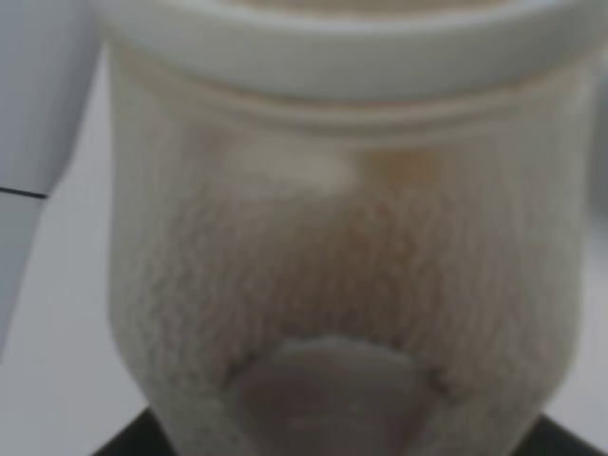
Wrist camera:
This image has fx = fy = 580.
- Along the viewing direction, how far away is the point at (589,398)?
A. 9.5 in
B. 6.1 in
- B
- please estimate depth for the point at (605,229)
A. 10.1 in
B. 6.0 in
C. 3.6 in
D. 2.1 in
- B
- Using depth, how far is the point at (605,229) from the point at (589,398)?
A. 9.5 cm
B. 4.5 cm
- B
